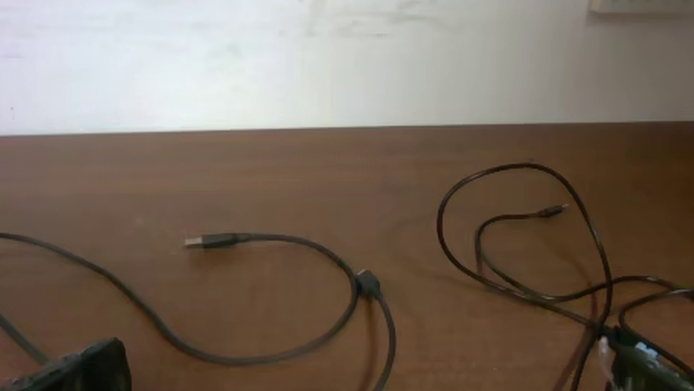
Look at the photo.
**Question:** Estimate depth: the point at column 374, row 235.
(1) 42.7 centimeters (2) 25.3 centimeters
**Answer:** (1)

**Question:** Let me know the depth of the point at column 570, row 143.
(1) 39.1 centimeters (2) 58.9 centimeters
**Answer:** (2)

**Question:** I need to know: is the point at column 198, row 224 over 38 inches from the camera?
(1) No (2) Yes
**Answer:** (1)

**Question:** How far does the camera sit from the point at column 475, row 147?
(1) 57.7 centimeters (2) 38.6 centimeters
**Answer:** (1)

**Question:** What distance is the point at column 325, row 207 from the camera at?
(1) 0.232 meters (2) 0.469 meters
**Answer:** (2)

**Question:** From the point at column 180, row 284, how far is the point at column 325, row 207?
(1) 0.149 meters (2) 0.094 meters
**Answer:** (1)

